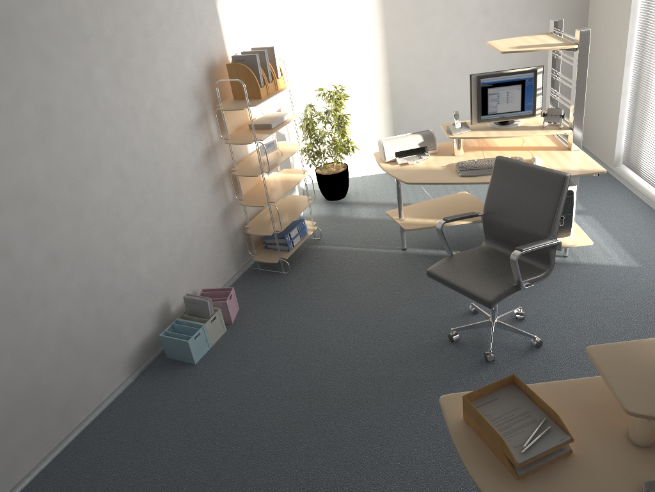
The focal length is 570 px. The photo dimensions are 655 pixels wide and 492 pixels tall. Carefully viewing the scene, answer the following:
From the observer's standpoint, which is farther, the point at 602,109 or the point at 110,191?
the point at 602,109

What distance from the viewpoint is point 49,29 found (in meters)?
2.95

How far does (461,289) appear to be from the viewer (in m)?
3.18

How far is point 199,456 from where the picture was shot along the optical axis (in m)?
3.07

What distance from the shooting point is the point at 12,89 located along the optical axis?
2.80 m

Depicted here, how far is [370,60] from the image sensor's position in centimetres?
560

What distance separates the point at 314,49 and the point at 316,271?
7.67ft

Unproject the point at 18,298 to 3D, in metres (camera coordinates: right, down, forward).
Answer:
(-1.61, 0.27, 2.94)

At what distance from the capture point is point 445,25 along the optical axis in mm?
5460

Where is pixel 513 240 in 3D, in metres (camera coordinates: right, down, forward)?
(1.11, -0.03, 3.39)

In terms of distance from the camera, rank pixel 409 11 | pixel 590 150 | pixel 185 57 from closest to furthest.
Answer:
pixel 185 57
pixel 409 11
pixel 590 150

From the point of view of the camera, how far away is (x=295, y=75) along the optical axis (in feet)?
18.6

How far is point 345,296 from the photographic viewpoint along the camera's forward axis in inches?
166

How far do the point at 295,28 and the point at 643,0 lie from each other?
299cm

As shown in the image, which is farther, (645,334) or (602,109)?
(602,109)

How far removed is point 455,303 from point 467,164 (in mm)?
1001

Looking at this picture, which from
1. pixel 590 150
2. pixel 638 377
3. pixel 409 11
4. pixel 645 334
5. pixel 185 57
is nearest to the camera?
pixel 638 377

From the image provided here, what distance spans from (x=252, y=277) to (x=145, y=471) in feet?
6.21

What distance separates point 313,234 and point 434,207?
1.14 metres

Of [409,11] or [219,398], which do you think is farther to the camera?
[409,11]

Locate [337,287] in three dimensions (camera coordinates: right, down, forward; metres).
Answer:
(0.08, 0.31, 4.33)

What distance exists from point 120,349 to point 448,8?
4209mm

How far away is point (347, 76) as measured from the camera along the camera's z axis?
18.6ft
